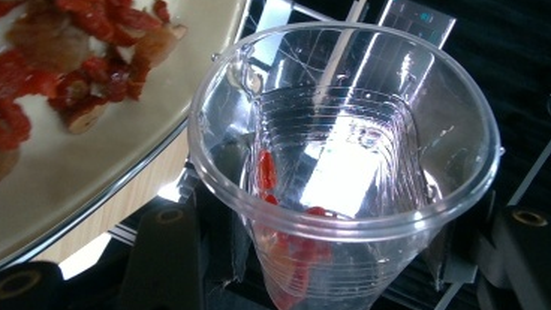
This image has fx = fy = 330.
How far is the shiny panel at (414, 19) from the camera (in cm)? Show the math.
Physical size ≈ 36.1 cm
Edge pixels: (384, 8), (448, 33)
Size in the image = √((448 - 384)² + (33 - 8)²) = 69 px
Distance from the camera = focal length × physical size / size in the image = 330 × 36.1 / 69 = 172.7 cm
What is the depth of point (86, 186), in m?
0.093
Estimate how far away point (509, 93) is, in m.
2.112
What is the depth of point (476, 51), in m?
2.009
